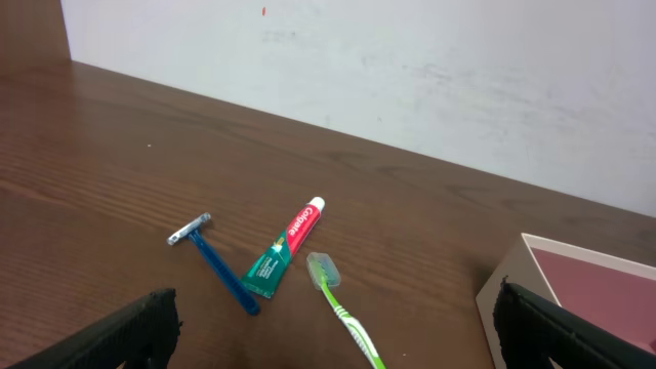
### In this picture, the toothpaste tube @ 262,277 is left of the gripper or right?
left

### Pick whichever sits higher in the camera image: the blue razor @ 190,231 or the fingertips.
the blue razor @ 190,231

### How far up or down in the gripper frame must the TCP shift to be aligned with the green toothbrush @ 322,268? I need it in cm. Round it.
down: 14 centimetres

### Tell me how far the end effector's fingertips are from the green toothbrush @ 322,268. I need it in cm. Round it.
23 centimetres

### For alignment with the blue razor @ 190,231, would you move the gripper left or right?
left

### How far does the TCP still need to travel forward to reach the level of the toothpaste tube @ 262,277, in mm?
157 millimetres

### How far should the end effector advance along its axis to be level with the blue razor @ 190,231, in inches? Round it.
8 inches

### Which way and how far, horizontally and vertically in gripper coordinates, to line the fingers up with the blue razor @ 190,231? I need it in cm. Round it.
left: 14 centimetres / down: 11 centimetres

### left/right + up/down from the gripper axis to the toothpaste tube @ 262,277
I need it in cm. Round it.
left: 6 centimetres / down: 13 centimetres

